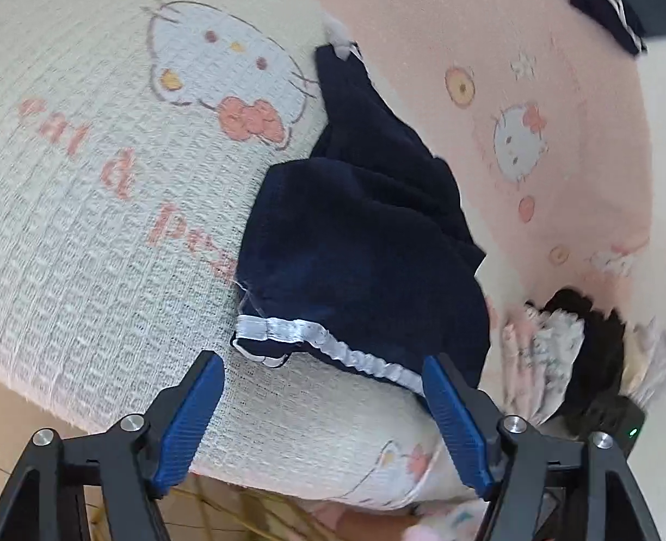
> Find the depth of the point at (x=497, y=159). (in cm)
51.7 centimeters
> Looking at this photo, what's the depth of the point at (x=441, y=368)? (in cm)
10.1 centimeters
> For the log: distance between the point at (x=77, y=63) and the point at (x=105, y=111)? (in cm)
3.3 centimeters
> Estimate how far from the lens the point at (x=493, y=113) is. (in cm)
46.3 centimeters
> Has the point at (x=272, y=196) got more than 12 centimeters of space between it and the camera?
yes
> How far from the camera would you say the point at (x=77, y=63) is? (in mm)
100 millimeters
